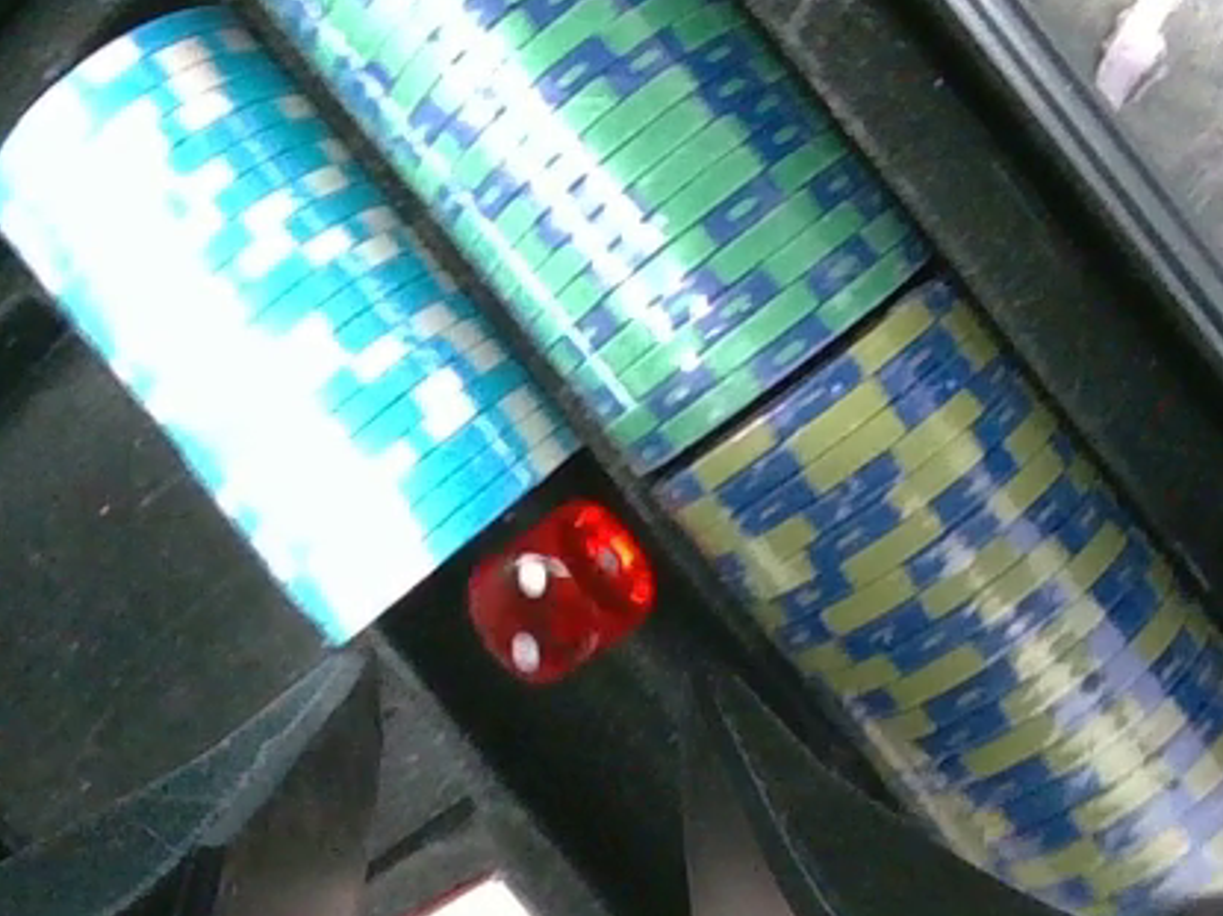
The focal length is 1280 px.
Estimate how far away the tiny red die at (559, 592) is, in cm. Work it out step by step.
True size ≈ 1.8 cm
Edges: (518, 536), (603, 653)
Size in pixels = √((603 − 518)² + (653 − 536)²) = 145 px
Distance from the camera = focal length × true size / size in pixels = 1280 × 1.8 / 145 = 15.9 cm
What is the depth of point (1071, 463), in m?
0.129
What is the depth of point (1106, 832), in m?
0.125
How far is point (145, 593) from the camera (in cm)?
20.3
